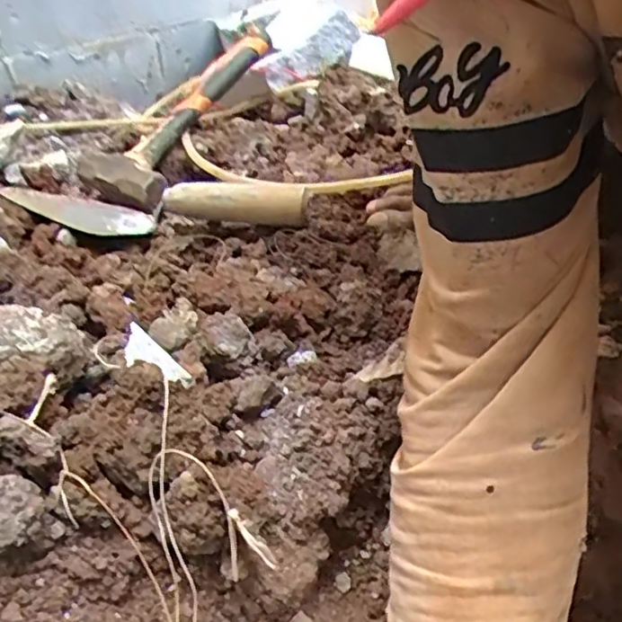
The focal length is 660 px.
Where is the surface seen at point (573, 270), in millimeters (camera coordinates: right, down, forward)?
(117, -18, 293)

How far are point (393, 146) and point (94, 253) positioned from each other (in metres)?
0.316

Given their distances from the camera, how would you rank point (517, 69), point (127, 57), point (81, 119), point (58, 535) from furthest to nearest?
1. point (127, 57)
2. point (81, 119)
3. point (58, 535)
4. point (517, 69)

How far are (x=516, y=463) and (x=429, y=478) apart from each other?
39 millimetres

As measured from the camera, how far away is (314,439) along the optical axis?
0.367m

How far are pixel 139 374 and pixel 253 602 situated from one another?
0.141m

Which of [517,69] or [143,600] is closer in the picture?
[517,69]

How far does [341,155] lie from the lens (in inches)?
28.89

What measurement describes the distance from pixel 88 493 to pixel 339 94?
0.575 m

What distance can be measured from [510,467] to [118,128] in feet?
2.871

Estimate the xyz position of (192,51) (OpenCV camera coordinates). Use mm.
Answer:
(-215, -472, 1198)

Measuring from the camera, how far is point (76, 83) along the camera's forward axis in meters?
1.046

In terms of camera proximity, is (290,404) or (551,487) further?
(290,404)

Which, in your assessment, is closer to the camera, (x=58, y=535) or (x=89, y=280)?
(x=58, y=535)

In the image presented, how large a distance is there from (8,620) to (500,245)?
278mm

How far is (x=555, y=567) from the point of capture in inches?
11.51

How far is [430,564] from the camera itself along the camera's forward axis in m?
0.293

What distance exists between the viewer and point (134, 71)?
1.132m

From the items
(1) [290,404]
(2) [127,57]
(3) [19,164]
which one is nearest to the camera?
(1) [290,404]

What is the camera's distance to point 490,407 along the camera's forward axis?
0.966 feet

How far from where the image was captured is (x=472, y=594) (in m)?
0.286

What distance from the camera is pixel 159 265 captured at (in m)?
0.535

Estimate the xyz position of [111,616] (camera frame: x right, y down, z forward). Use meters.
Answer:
(-0.101, 0.155, 0.336)
